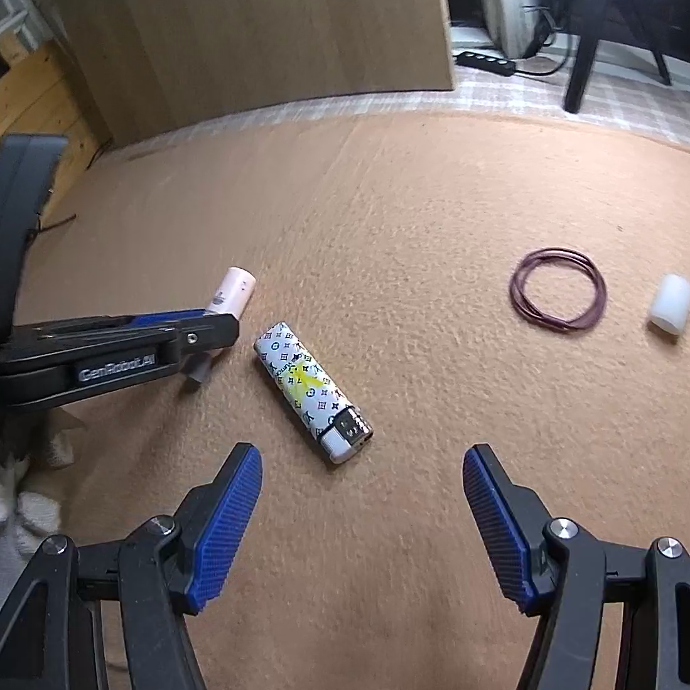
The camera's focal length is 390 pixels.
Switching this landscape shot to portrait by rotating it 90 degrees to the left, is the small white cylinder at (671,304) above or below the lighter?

above

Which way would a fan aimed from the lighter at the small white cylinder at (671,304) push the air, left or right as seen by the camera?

right

